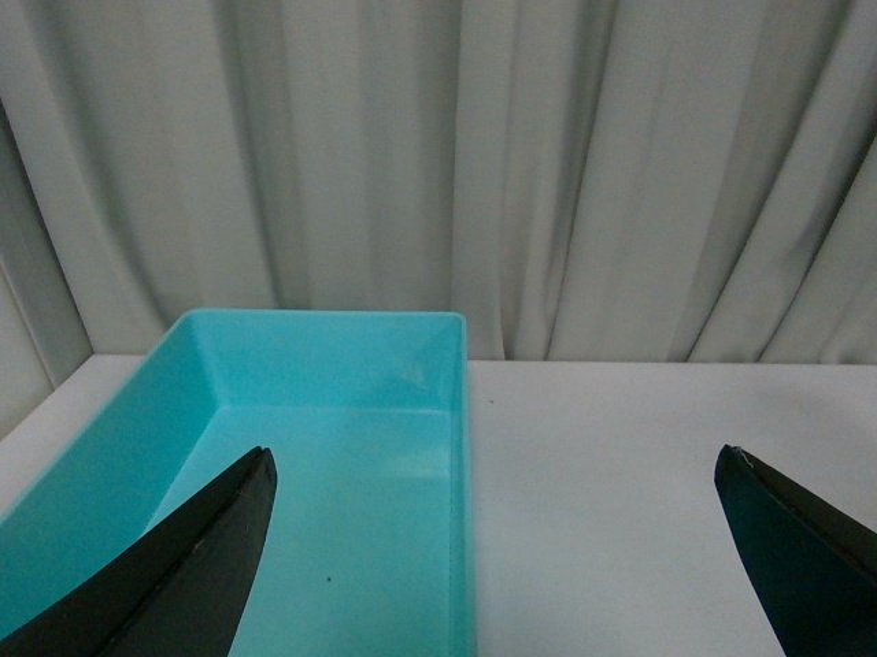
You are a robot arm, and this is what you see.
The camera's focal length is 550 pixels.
Operator: What's the lateral misalignment of the teal bin at (354, 396) relative to the jaws, in mm? Number only. Use signs: + is right.
Robot: -84
Operator: how far forward must the claw go to be level with the teal bin at (354, 396)
Measure in mm. Number only.
Robot: 326
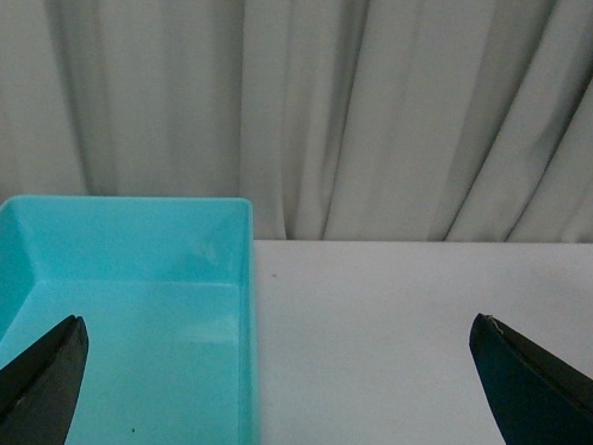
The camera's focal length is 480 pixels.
Operator: What's the lateral misalignment of the teal bin at (155, 271) relative to the jaws, in mm? Number only. Positive means right.
Robot: -84
Operator: how far forward must the claw go to be level with the teal bin at (155, 271)
Measure in mm. Number only.
Robot: 326
